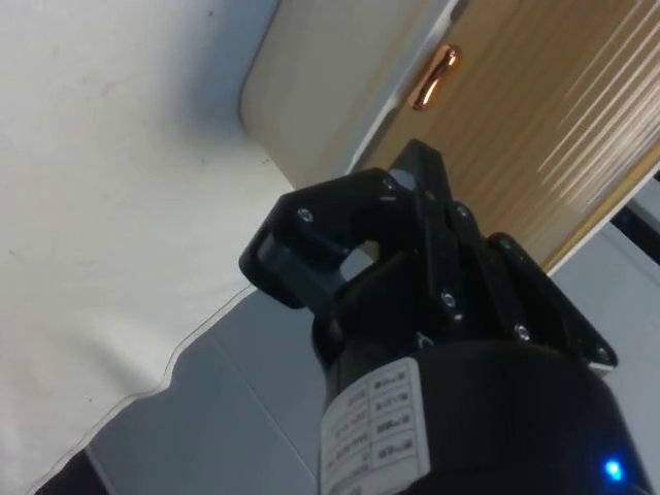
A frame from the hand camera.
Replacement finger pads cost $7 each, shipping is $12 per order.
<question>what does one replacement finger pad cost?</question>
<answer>One finger pad costs $7.</answer>
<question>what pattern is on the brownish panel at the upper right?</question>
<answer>parallel ridges or stripes</answer>
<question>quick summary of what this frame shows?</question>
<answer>A black robot gripper is near a pale box-like object with a ribbed tan side and a shiny copper-coloured fitting, beside a white sheet on a grey surface.</answer>
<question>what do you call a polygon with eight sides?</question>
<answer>an octagon</answer>
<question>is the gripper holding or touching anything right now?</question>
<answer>nothing clearly held</answer>
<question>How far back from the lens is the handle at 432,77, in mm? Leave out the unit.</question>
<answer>379</answer>
